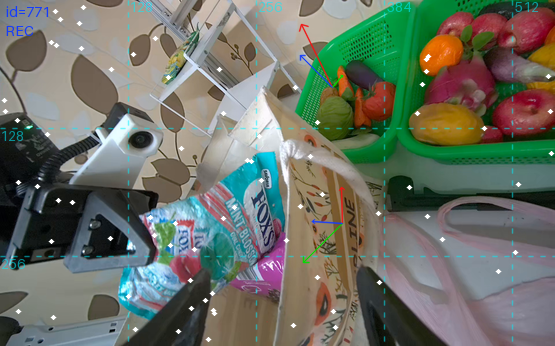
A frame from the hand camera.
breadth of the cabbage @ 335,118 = 0.08 metres
